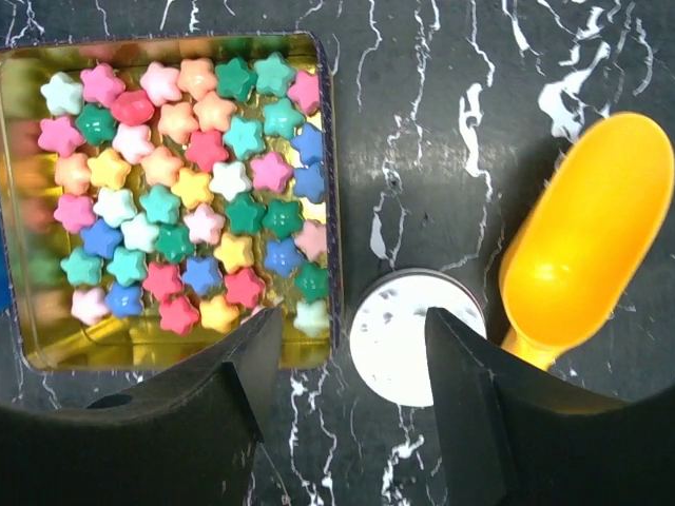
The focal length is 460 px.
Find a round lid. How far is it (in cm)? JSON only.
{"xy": [401, 316], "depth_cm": 27.3}
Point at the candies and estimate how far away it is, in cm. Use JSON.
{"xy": [190, 190], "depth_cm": 26.1}
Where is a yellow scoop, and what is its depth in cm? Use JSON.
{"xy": [585, 242], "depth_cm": 24.3}
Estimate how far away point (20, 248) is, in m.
0.245
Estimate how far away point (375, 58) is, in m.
0.263
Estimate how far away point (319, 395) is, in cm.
29.6
